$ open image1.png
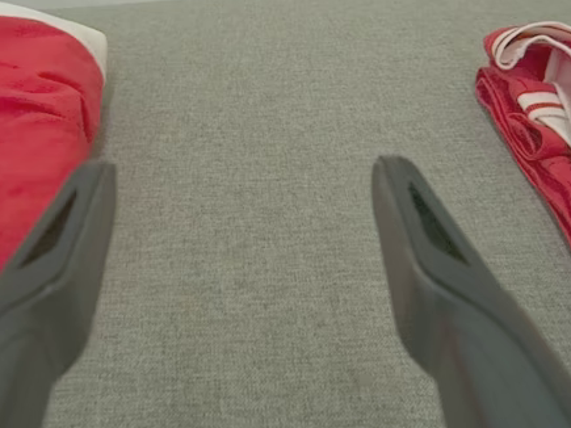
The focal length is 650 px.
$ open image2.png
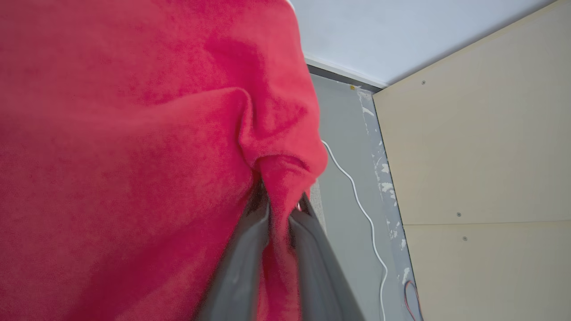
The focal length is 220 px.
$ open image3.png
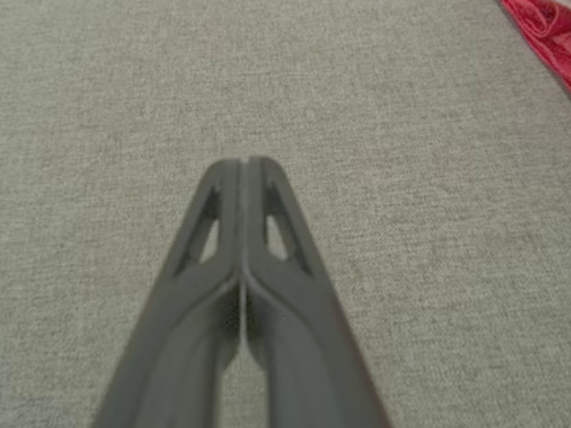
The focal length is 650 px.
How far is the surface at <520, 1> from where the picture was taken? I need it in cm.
~25.2 cm
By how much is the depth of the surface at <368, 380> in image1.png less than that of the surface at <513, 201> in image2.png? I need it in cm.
37.7 cm
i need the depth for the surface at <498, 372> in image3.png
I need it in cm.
~17.0 cm
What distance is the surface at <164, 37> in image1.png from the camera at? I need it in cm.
~39.6 cm
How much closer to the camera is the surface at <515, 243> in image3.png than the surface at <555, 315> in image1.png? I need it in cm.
3.2 cm
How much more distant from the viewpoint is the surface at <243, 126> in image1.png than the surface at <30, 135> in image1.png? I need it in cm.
~6.0 cm
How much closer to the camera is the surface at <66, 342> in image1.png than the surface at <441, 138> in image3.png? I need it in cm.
13.5 cm
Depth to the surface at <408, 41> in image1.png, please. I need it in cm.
~37.9 cm
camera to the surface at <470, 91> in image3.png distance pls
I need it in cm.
~23.6 cm
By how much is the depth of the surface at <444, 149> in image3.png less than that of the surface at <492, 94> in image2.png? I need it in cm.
41.9 cm
